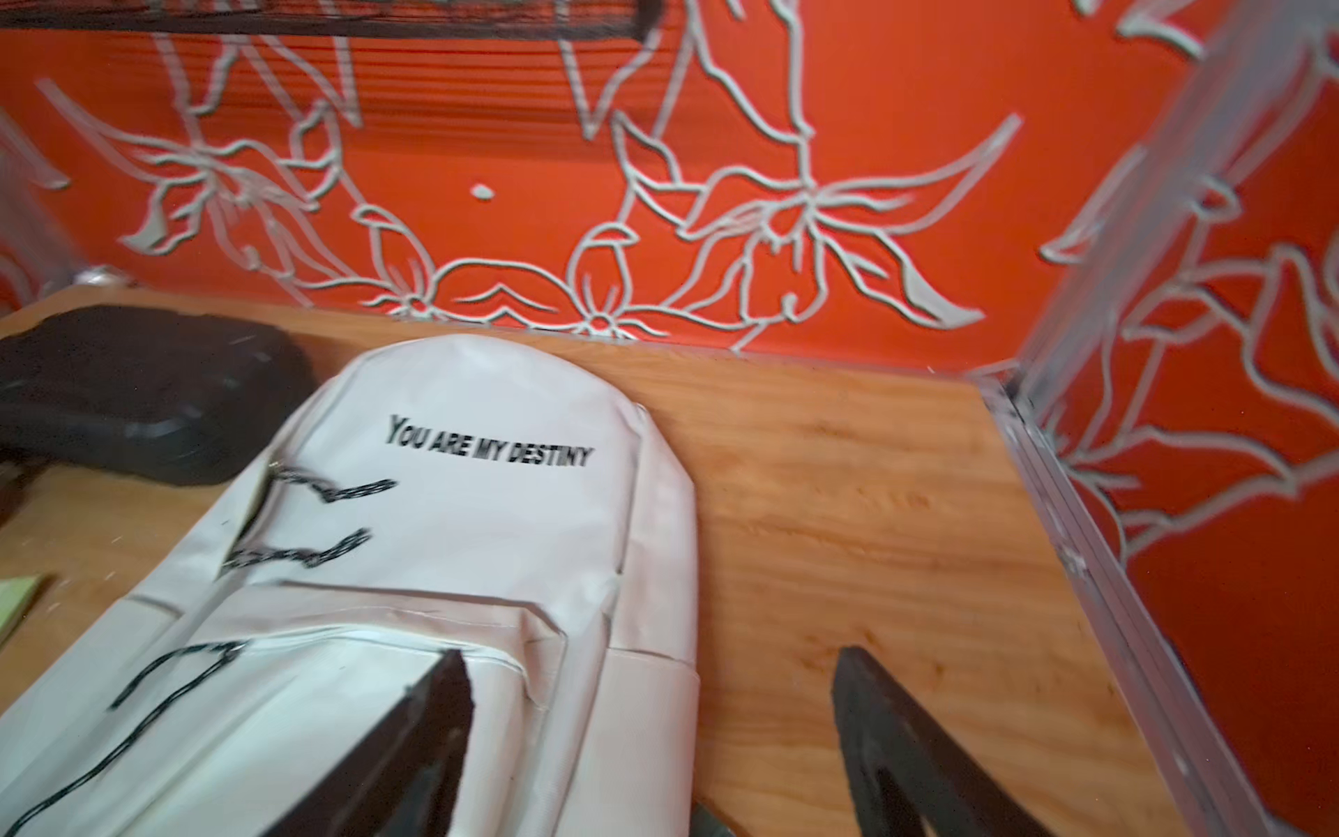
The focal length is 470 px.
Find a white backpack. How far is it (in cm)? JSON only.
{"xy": [462, 507], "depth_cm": 33.7}
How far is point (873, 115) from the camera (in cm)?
38.4
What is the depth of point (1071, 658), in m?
0.286
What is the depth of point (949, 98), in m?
0.368
